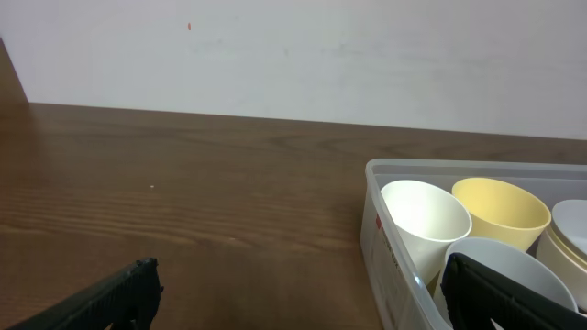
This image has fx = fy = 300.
Compare the container at [555, 182] and the yellow bowl at [510, 214]: which is nearer the fingertips?
=> The yellow bowl.
